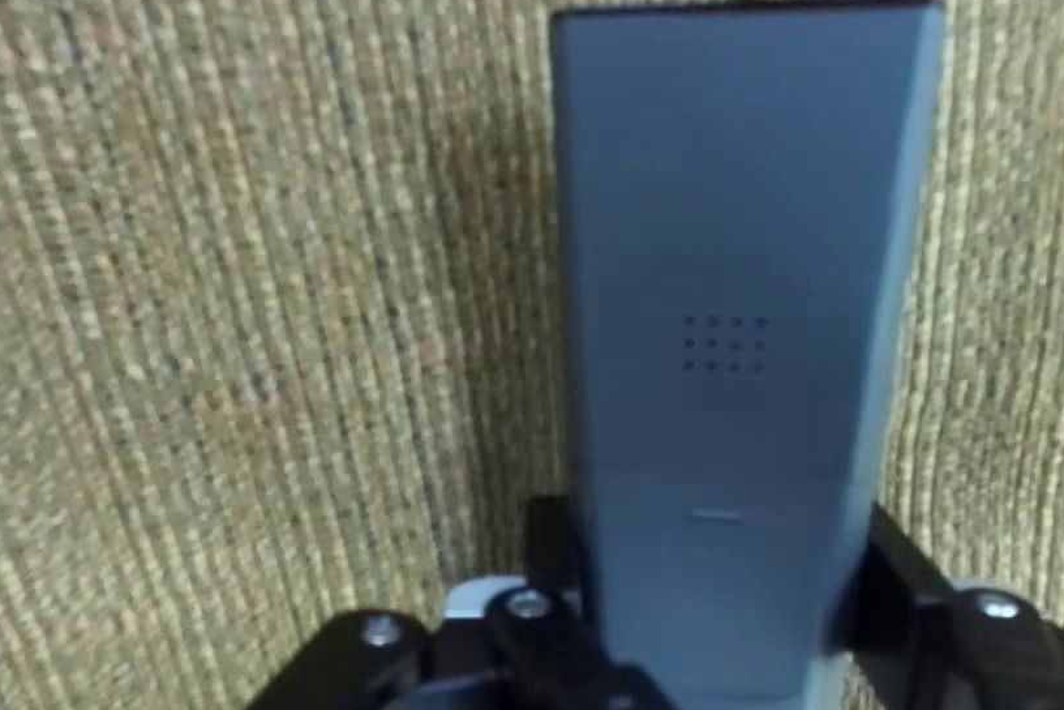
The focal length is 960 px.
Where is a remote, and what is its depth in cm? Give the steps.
Location: (717, 336)
Edges: (569, 392), (891, 381)
Size in the image = √((891 - 569)² + (392 - 381)²) = 322 px
True size ≈ 4.1 cm
Distance = focal length · true size / size in the image = 960 · 4.1 / 322 = 12.2 cm
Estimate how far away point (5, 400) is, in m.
0.137
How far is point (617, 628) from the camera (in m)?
0.146
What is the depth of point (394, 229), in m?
0.135
